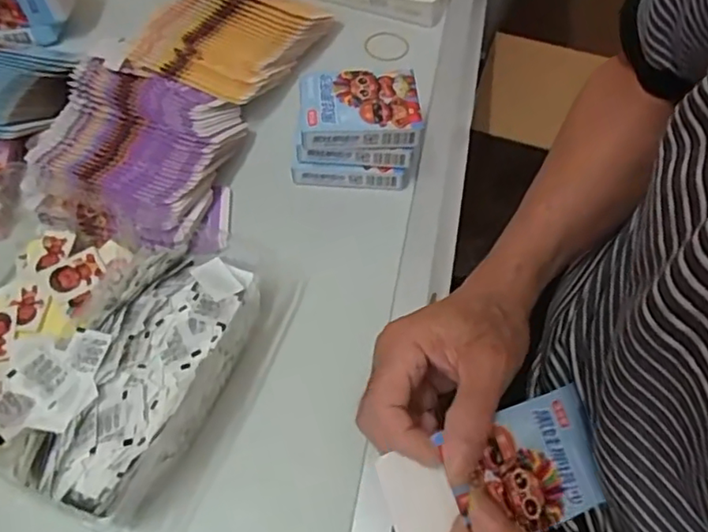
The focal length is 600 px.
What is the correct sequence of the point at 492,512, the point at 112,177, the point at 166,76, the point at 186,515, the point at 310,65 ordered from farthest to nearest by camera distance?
the point at 310,65 → the point at 166,76 → the point at 112,177 → the point at 186,515 → the point at 492,512

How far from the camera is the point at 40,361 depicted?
0.35 meters

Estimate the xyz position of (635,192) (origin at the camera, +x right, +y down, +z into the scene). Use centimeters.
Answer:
(18.9, -5.0, 40.1)

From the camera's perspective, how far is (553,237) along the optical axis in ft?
1.26

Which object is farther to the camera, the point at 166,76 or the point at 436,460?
the point at 166,76

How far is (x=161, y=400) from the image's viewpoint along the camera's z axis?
0.34m

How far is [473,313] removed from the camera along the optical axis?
344mm

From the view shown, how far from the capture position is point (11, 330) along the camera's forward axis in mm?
404

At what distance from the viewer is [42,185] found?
0.46 meters

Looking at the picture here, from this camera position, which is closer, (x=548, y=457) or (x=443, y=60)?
(x=548, y=457)

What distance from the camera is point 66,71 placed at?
0.50m

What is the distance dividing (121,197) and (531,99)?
828mm

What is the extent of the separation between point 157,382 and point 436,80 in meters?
0.43

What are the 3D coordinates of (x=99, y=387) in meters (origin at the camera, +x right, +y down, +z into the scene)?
(-0.149, 0.071, 0.348)

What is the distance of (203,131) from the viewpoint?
1.558 ft

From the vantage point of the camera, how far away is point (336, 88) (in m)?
0.46

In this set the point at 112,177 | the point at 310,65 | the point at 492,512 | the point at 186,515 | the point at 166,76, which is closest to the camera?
the point at 492,512

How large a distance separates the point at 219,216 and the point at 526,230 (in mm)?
239

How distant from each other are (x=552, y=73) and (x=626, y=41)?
0.66 m

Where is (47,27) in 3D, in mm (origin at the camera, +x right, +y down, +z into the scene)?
(-298, -232, 576)

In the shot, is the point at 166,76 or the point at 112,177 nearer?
the point at 112,177

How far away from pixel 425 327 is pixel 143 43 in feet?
1.27

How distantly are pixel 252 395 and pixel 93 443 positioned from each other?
0.353 ft
